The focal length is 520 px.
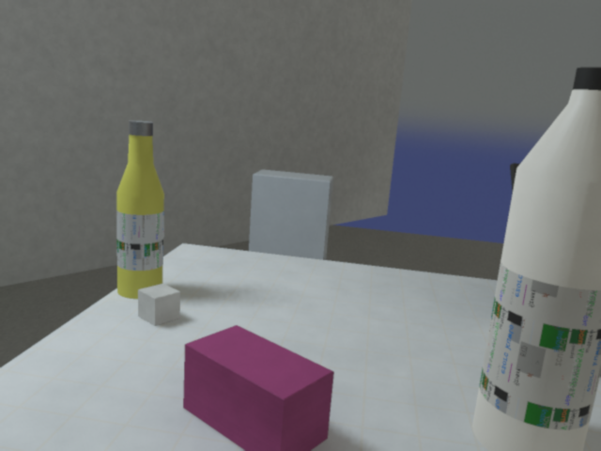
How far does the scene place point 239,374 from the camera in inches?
15.79

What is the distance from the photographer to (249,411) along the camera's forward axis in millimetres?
399

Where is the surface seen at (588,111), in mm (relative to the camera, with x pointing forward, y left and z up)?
(372, -207, 82)

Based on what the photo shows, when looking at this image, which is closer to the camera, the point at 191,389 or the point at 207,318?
the point at 191,389

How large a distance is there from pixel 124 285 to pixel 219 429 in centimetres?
32.1

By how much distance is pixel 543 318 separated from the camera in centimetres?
38.7

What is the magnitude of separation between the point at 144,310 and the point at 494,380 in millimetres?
401

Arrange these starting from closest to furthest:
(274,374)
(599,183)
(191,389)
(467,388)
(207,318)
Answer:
(599,183), (274,374), (191,389), (467,388), (207,318)

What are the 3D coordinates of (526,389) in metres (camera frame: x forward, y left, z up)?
(0.402, -0.176, -0.127)

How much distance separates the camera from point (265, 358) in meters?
0.43

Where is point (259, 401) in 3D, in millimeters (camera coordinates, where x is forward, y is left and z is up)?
(389, 31, -133)

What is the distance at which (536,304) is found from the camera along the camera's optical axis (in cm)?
38.8

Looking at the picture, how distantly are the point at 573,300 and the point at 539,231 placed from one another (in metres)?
0.06

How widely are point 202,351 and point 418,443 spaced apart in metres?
0.20

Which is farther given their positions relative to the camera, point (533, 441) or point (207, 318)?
point (207, 318)

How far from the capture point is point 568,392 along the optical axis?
0.39 metres

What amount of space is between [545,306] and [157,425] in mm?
324

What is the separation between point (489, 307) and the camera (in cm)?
75.6

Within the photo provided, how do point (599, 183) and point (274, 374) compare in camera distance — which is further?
point (274, 374)

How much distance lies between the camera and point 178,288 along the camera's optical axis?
73.5cm

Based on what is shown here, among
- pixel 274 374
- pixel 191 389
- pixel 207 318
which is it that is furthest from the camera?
pixel 207 318

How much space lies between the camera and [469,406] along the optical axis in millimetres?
496

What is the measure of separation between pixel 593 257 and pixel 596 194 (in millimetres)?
45
